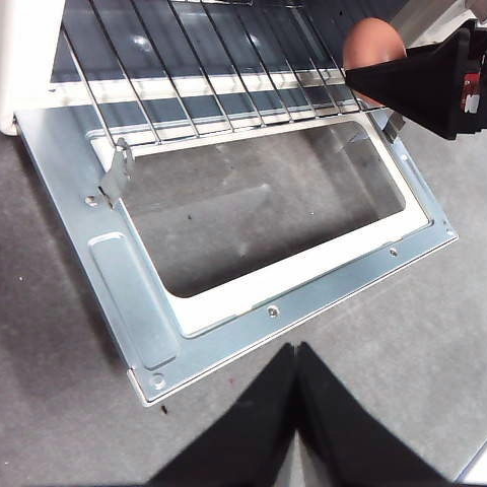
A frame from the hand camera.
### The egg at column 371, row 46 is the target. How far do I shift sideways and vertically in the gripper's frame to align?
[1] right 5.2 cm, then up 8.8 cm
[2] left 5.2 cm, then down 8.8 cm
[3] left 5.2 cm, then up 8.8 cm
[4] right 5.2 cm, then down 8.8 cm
1

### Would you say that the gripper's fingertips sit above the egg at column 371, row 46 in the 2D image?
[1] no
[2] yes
1

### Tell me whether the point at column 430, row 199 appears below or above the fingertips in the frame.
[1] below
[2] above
2

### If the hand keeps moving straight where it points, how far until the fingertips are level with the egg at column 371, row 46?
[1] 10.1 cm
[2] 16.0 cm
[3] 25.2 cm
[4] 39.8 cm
3

